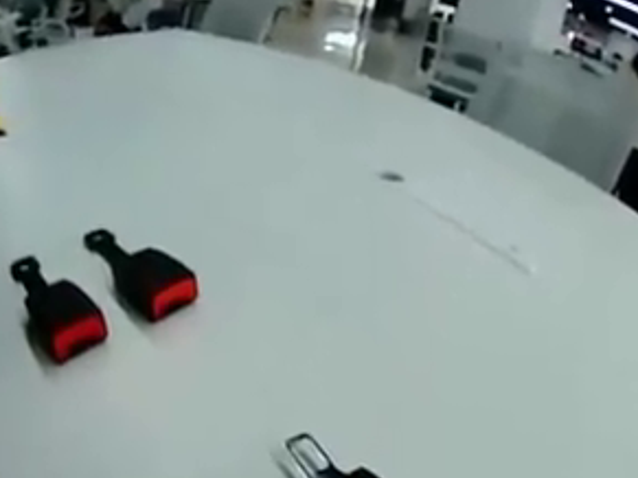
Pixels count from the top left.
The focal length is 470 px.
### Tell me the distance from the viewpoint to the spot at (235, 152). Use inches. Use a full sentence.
From the lens, the spot at (235, 152) is about 26.5 inches away.

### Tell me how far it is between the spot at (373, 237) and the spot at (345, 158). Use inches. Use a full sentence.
In the real scene, the spot at (373, 237) and the spot at (345, 158) are separated by 9.0 inches, point to point.

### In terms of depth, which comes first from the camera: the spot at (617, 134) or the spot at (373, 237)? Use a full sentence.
In the depth comparison of the spot at (617, 134) and the spot at (373, 237), the closer one is the spot at (373, 237).

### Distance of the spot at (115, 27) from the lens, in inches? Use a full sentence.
The depth of the spot at (115, 27) is 201.1 inches.

